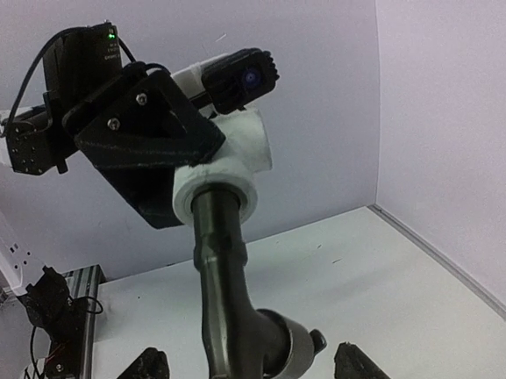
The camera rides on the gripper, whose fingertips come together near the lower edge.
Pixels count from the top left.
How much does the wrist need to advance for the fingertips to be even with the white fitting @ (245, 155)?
7.1 cm

